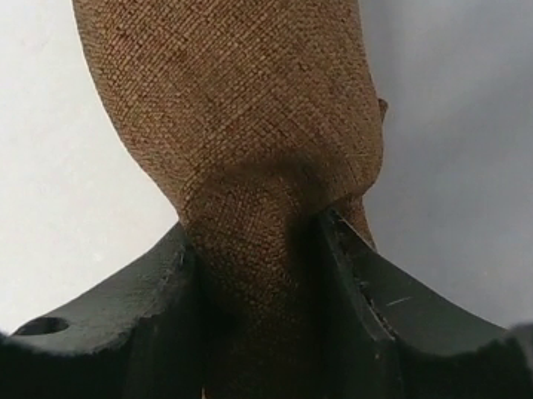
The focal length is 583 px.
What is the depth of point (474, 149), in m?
0.148
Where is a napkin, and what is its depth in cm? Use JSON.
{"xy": [217, 15], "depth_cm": 10.8}
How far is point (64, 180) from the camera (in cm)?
17.8
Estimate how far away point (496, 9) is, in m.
0.144
